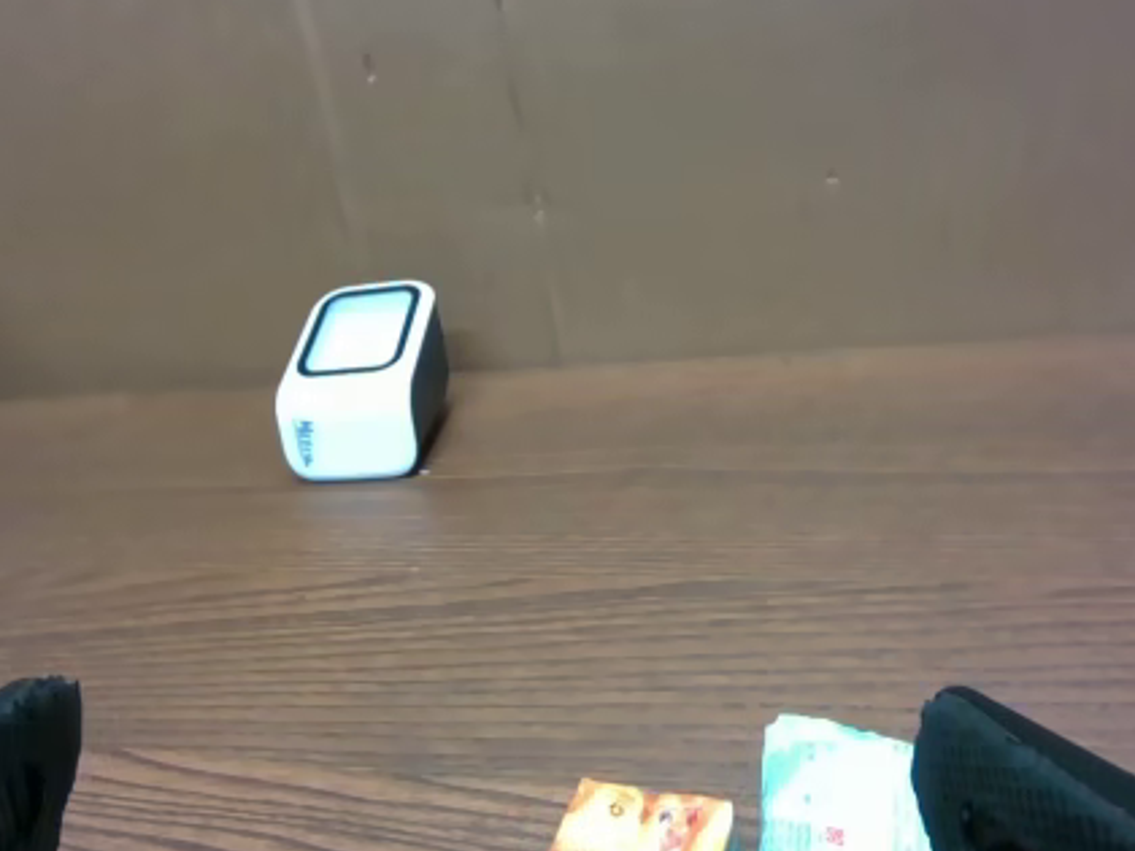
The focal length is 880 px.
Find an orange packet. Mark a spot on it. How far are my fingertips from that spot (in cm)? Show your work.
Where the fingertips would meet: at (498, 728), depth ≈ 9.5 cm
Orange packet: at (644, 844), depth ≈ 25.7 cm
Forward = object depth - fingertip depth = 25.7 - 9.5 = 16.2 cm
Right of the fingertips ≈ 4.3 cm
Down from the fingertips ≈ 9.4 cm
Total distance = √(forward² + right² + down²) = √(16.2² + 4.3² + 9.4²) = 19.2 cm
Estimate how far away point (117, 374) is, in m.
0.79
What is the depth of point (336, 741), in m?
0.35
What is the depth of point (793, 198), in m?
0.56
